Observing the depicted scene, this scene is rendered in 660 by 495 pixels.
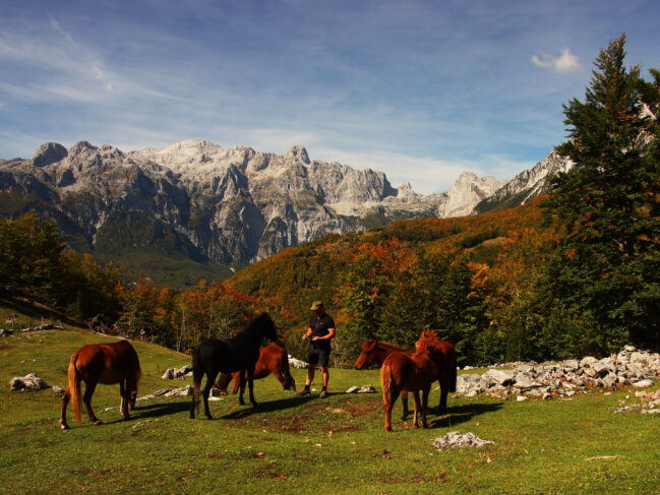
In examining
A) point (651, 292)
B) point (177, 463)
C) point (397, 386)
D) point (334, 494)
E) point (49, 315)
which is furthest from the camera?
point (49, 315)

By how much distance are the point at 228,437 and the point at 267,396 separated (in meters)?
5.06

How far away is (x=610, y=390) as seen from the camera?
13.7 metres

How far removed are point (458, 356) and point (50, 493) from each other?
34063 mm

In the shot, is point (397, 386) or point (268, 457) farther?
point (397, 386)

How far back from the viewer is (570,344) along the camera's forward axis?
29572mm

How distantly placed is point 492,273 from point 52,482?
153 ft

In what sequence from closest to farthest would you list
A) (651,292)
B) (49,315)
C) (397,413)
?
(397,413), (651,292), (49,315)

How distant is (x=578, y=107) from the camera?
21.8 meters

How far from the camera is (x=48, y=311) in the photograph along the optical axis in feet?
170

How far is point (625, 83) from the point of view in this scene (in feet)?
67.1

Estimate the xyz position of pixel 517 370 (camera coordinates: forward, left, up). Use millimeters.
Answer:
(16119, -7648, -5026)

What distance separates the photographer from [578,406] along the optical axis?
39.5 ft

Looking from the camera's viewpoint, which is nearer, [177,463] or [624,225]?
[177,463]

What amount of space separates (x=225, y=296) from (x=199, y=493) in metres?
66.4

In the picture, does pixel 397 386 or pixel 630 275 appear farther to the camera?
pixel 630 275

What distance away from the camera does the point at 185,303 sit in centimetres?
6866

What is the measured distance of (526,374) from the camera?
1543cm

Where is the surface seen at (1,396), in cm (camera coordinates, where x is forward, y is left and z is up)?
(1633, 1236, -566)

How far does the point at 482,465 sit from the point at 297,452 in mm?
3879

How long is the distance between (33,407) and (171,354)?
72.0ft

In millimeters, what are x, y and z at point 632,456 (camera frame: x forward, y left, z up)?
(6973, -5440, -3775)

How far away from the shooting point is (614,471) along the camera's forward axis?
247 inches
